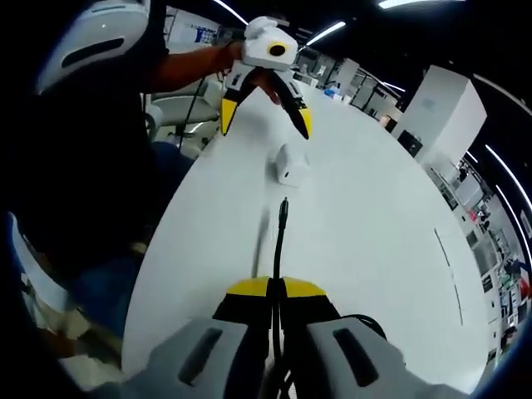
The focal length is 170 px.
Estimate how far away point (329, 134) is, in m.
0.460
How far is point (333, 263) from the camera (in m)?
0.170
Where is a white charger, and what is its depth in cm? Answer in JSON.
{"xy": [293, 166], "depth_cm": 20.9}
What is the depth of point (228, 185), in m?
0.196
